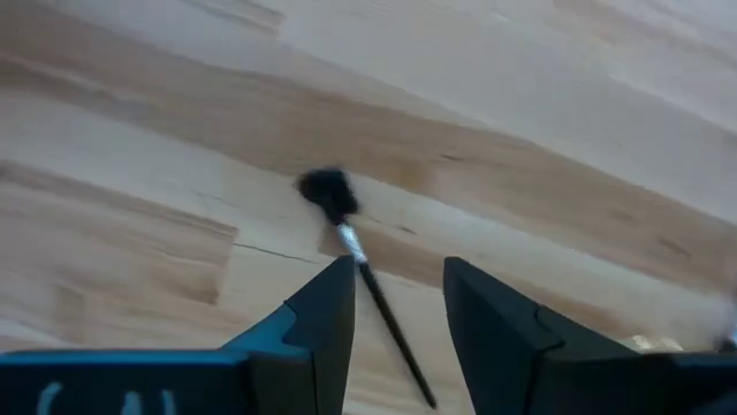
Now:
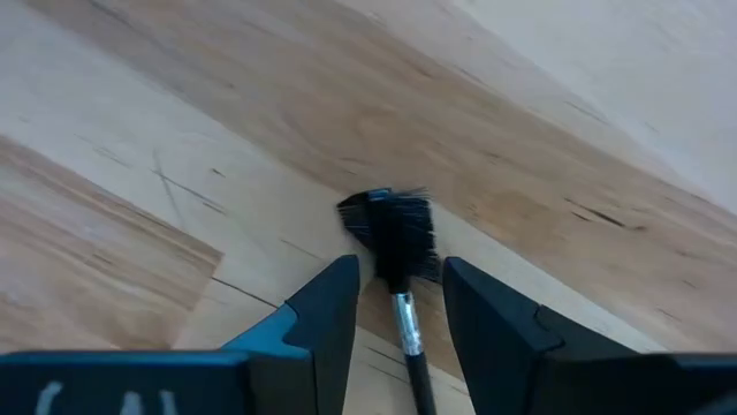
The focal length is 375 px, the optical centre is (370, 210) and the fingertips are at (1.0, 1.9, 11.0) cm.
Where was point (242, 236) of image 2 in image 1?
[246, 215]
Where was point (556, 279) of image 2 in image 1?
[441, 202]
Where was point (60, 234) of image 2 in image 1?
[144, 238]
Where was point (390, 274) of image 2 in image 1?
[335, 218]
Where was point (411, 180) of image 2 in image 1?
[333, 161]
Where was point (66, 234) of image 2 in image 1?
[146, 237]
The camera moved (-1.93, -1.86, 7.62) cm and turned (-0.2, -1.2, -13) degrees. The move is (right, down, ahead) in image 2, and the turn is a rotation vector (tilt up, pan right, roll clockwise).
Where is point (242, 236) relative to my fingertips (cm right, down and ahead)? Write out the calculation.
Same point in image 1: (246, 215)
Lens distortion: small
Corrected for the turn = (246, 215) rotated by (0.2, 1.2, 13) degrees = (257, 187)
Disparity in y = 187 - 236 = -49 px
Pixels from centre = 187 - 210 = -23 px
Depth = (focal length * move down - pixels from centre * move ahead) / disparity = (375 * (-1.86) - (-23) * 7.62) / (-49) = (-697.5 - (-175.26)) / (-49) = -522.24 / (-49) = 10.7 cm
Right of the camera = (x - centre x) * depth / focal length = (242 - 370) * 10.7 / 375 = -3.7 cm
Down from the camera = (y - centre y) * depth / focal length = (236 - 210) * 10.7 / 375 = 0.7 cm
Offset = (right, down, depth) - fingertips = (-3.7, 0.7, 10.7) - (1.0, 1.9, 11.0) = (-4.7, -1.2, -0.3) cm
Would closing now pinch that exact spot? maybe
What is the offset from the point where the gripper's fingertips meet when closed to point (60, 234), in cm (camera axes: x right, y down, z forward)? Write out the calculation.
Same point in image 1: (144, 238)
Lens distortion: small
Corrected for the turn = (144, 238) rotated by (0.2, 1.2, 13) degrees = (154, 186)
Disparity in x = 154 - 60 = 94 px
Pixels from centre = 154 - 370 = -216 px
Depth = (focal length * move right - pixels from centre * move ahead) / disparity = (375 * (-1.93) - (-216) * 7.62) / 94 = (-723.75 - (-1645.92)) / 94 = 922.17 / 94 = 9.8 cm
Right of the camera ~ -8.3 cm
Down from the camera ~ 0.6 cm
Offset = (right, down, depth) - fingertips = (-8.3, 0.6, 9.8) - (1.0, 1.9, 11.0) = (-9.3, -1.3, -1.2) cm
Would closing now pinch that exact spot? no
